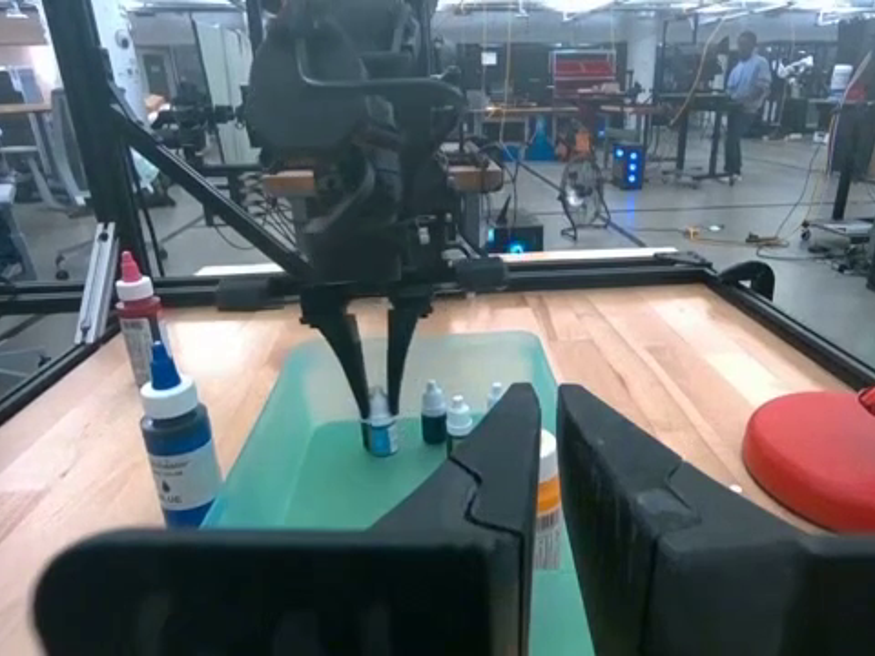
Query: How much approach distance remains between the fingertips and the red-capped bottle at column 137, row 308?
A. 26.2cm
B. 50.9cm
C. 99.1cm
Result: A.
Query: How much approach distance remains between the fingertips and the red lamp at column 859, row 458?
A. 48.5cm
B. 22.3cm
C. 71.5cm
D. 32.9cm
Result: B.
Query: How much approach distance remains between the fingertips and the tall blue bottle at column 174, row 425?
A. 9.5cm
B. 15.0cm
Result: B.
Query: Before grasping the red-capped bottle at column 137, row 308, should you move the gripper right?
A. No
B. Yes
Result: A.
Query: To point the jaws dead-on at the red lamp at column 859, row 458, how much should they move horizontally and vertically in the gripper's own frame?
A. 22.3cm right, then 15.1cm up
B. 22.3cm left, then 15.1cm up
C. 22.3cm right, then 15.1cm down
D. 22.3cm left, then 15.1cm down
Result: C.
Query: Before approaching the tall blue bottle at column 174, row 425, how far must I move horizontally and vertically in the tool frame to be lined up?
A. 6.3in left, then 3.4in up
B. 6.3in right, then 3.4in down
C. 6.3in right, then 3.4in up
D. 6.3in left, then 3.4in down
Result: D.
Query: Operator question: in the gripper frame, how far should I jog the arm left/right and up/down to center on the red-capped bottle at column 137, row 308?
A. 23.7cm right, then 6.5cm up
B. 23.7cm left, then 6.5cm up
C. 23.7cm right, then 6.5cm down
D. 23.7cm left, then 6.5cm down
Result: D.
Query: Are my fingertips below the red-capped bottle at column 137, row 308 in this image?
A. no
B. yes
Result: B.
